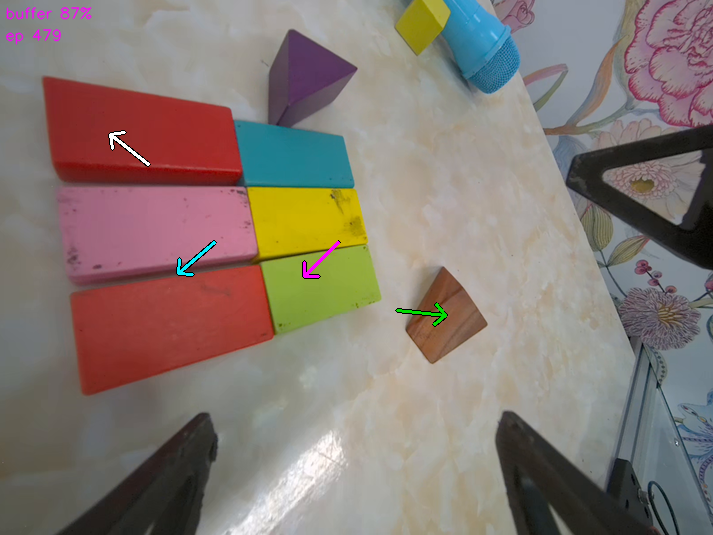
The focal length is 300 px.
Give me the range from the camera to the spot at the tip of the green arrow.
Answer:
181 mm
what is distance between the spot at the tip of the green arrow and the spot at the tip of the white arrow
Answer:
174 mm
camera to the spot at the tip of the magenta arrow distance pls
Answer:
136 mm
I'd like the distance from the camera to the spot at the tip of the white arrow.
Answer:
104 mm
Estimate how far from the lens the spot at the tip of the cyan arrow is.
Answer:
118 mm
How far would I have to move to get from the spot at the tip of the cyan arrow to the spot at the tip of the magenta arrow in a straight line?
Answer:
50 mm
